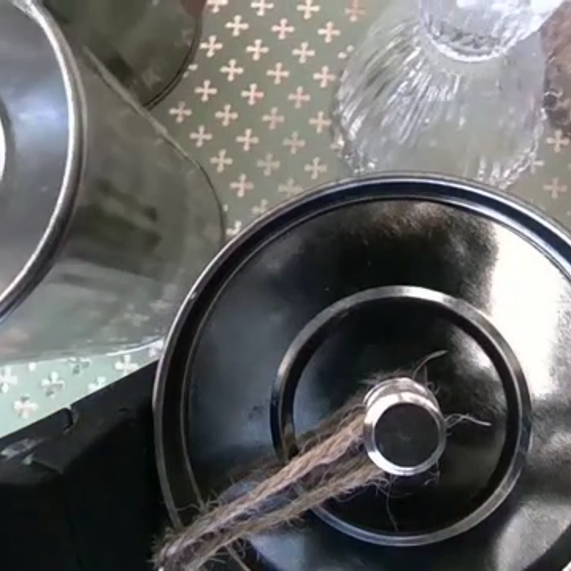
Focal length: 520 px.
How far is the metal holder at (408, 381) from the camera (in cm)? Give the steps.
Actual span ≈ 1.2 cm
Edge pixels: (364, 426), (446, 426)
Span in the image = 446 - 364 = 82 px
Distance = focal length * actual span / span in the image = 520 * 1.2 / 82 = 7.6 cm
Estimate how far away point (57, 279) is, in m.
0.088
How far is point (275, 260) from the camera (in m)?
0.082
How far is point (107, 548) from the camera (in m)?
0.068
